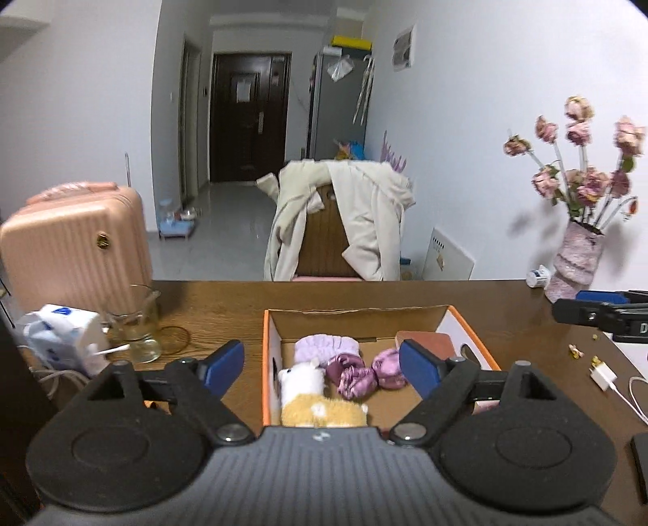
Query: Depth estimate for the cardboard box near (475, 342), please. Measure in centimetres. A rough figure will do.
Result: 44 cm
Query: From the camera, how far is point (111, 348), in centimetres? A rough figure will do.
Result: 42 cm
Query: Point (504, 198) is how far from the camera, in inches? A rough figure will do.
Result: 41 in
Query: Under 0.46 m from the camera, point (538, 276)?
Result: No
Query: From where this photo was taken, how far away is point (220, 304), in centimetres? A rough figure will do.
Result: 59 cm
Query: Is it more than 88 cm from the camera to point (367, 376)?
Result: No
